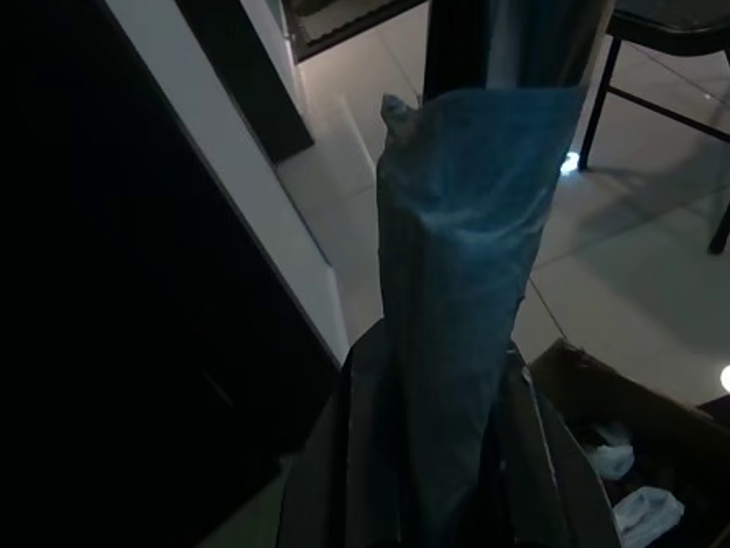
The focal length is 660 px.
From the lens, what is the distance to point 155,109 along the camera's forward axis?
78.8 cm

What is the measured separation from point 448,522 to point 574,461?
0.017m

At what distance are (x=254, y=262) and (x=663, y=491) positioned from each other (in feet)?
1.931

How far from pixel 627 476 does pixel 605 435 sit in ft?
0.232

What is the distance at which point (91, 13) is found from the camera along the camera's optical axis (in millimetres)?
721

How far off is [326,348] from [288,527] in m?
0.985

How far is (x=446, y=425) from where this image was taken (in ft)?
0.226

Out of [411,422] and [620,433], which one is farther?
[620,433]

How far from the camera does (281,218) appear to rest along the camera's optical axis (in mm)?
1128

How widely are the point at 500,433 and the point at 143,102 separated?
78.8cm

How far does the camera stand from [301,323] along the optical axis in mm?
994

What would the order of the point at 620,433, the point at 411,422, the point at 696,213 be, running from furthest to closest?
the point at 696,213 → the point at 620,433 → the point at 411,422

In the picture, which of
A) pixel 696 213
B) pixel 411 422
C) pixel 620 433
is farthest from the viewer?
pixel 696 213

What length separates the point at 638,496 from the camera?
0.732 m

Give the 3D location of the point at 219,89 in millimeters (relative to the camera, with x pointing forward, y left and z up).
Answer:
(1089, 239, 303)

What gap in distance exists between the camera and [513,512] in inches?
2.65

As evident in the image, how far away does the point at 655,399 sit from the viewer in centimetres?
78.3

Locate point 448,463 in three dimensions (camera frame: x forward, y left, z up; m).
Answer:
(0.071, -0.009, -0.021)

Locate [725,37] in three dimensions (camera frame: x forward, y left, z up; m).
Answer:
(0.938, -0.526, 0.345)

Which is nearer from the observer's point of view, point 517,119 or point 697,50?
point 517,119

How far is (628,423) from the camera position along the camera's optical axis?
85.8cm

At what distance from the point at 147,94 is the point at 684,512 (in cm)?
79.9

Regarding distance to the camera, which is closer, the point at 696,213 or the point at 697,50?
the point at 697,50
